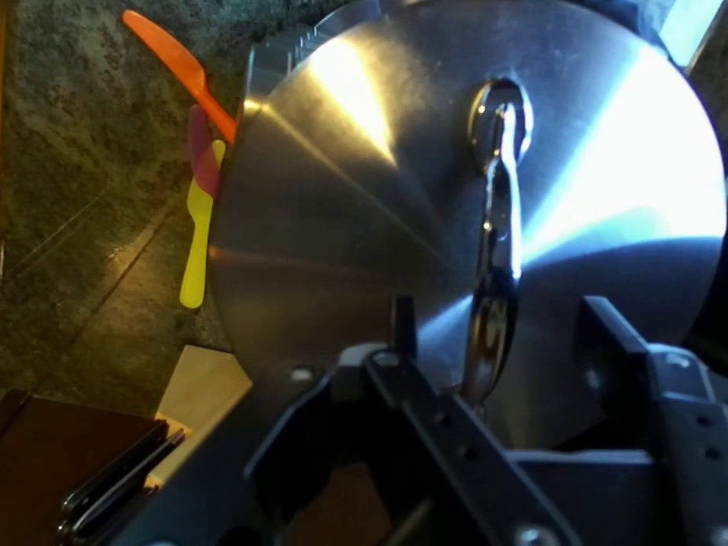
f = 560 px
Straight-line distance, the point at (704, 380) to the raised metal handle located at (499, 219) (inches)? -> Close to 2.7 inches.
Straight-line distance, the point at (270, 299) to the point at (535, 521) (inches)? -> Close to 5.6 inches.
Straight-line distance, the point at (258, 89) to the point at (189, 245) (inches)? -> Close to 15.6 inches.
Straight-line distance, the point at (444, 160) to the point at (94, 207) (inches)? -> Close to 17.7 inches.
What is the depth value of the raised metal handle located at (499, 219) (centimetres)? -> Depth: 15.9 centimetres.
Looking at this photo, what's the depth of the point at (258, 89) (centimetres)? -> Approximately 17.4 centimetres.
